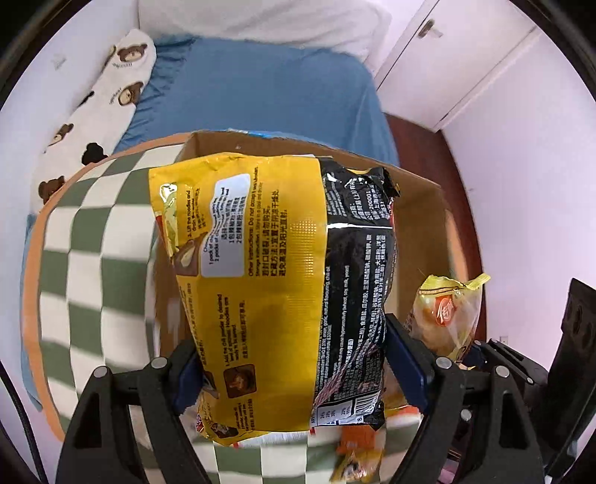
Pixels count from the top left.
| blue sheet pixel | (261, 85) |
| lens-to-surface at (260, 81) distance (centimetres) | 84 |
| the yellow-and-black noodle packet at pixel (276, 283) distance from lens (centimetres) | 8 |
